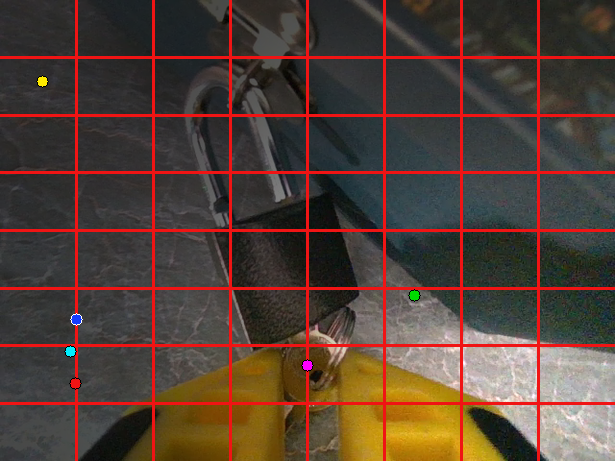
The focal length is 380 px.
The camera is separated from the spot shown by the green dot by 4.1 inches.
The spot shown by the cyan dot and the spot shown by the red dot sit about 0.3 inches from each other.
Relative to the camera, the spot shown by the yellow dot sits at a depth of 4.2 inches.
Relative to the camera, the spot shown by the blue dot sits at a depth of 3.8 inches.
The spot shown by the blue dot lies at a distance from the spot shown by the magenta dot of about 2.4 inches.
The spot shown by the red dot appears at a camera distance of 3.7 inches.
